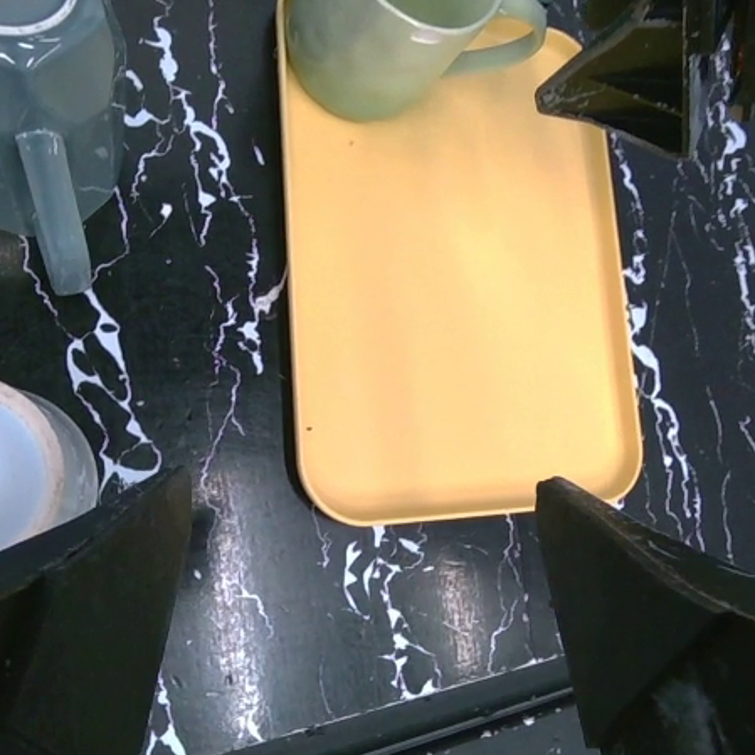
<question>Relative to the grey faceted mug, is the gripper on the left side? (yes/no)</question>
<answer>No.</answer>
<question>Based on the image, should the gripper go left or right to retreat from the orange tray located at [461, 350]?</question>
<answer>Left.</answer>
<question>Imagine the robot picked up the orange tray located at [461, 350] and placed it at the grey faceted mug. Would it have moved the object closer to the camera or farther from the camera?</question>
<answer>Closer.</answer>
